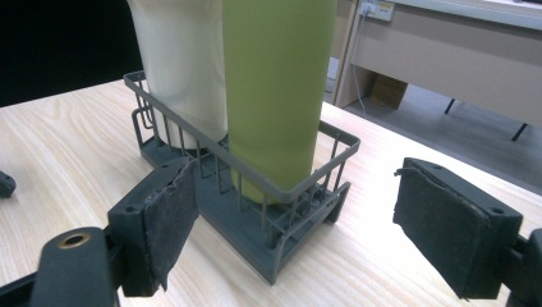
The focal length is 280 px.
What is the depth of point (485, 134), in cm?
181.3
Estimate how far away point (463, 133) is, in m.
1.813
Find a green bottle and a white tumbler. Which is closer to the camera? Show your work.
Green bottle: at (278, 30), depth ≈ 14.8 cm
White tumbler: at (178, 24), depth ≈ 21.4 cm
Compare the depths: 14.8 < 21.4
Closer to the camera: green bottle
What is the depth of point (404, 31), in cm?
142.1
